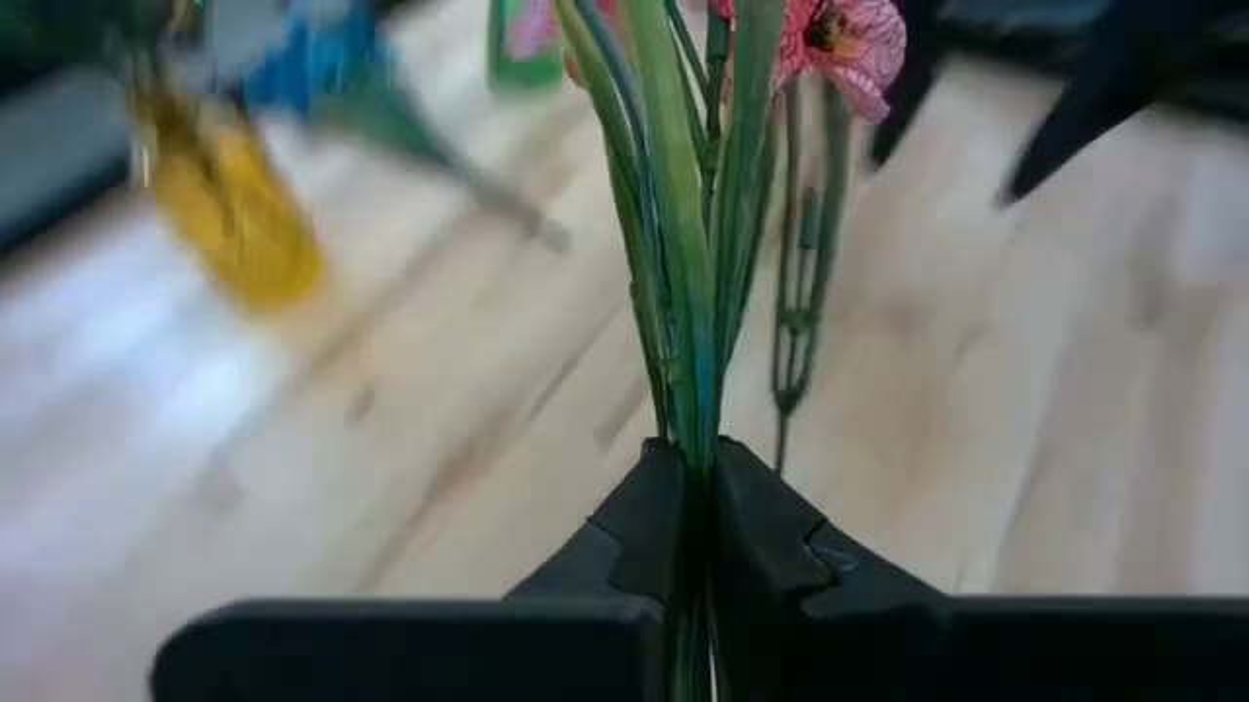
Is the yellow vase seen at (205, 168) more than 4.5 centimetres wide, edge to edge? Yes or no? yes
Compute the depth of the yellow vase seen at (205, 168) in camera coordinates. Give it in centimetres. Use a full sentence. From where the picture was taken, the yellow vase seen at (205, 168) is about 31.7 centimetres away.
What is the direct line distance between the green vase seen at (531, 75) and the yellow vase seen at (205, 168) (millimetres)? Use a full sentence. From the green vase seen at (531, 75) to the yellow vase seen at (205, 168) it is 256 millimetres.
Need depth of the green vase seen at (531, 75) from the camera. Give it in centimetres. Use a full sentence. The depth of the green vase seen at (531, 75) is 49.2 centimetres.
